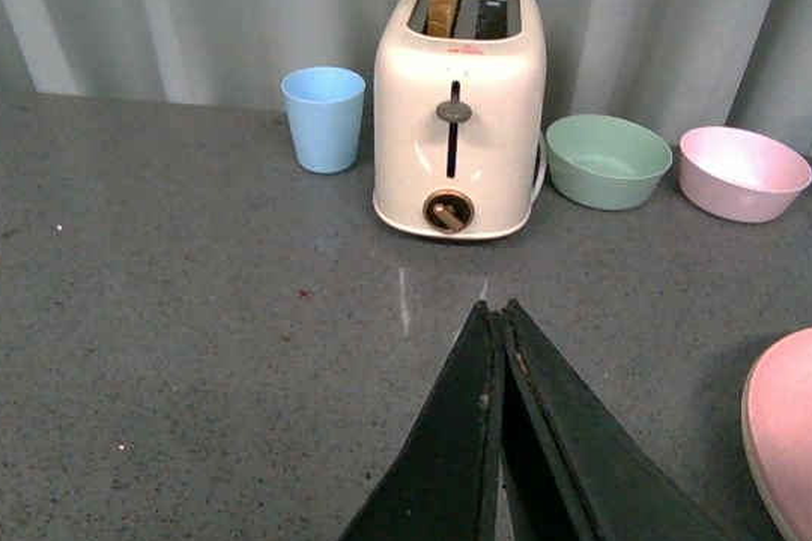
[request] In the picture, if the cup slid a little to the left, would the sideways gap between the cup and the toaster widen?
[reply] yes
[request] Shove the toaster toward the cup: does it go right or left in this picture?
[reply] left
